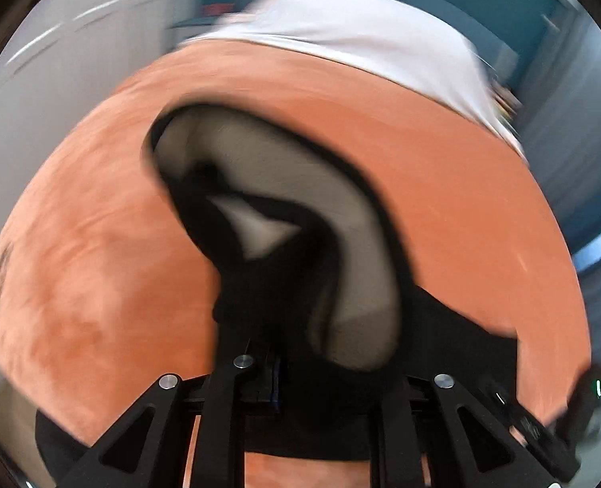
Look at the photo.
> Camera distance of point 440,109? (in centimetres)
79.4 cm
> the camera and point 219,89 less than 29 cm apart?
nope
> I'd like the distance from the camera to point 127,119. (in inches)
15.2 in
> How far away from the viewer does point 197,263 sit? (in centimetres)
27.6 cm
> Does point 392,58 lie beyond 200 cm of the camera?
nope
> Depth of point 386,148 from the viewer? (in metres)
0.495 m
